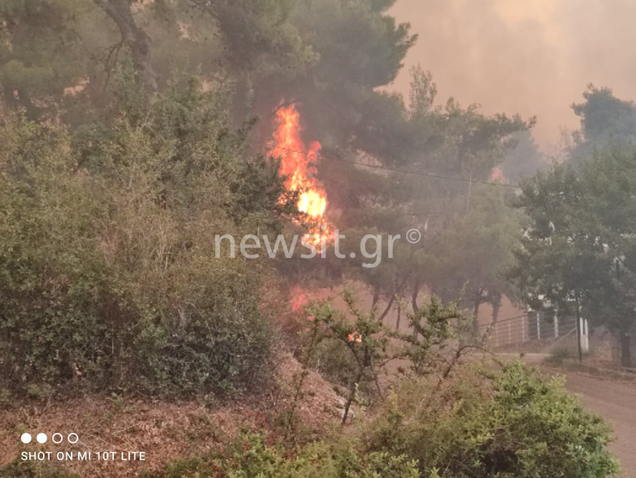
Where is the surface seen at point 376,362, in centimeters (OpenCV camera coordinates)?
(98, 206, 977)

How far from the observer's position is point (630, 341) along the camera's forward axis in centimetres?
2359

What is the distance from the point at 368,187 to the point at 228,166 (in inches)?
840

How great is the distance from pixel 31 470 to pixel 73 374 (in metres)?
2.12

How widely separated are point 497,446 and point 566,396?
3.36ft

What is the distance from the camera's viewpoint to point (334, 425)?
804cm

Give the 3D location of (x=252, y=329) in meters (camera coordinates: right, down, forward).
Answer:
(-1.23, 1.69, 11.04)

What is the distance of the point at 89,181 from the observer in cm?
1202

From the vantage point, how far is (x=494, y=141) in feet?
134

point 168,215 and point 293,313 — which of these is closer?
point 168,215

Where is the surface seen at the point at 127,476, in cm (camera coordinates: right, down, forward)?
(-271, 338, 837)

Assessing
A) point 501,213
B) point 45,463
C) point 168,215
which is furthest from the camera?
point 501,213

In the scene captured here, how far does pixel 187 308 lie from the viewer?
1039 centimetres

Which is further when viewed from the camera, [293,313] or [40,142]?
[293,313]

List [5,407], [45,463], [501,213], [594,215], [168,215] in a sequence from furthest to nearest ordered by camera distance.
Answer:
[501,213]
[594,215]
[168,215]
[5,407]
[45,463]

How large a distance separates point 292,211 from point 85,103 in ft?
34.6

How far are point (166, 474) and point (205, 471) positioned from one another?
1.96 feet

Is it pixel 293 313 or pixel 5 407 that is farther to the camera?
pixel 293 313

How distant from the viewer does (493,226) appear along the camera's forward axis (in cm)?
3628

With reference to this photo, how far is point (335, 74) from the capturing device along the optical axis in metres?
31.5

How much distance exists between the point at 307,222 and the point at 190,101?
465cm

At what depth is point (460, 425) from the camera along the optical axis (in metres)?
7.25

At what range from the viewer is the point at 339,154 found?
3428 cm
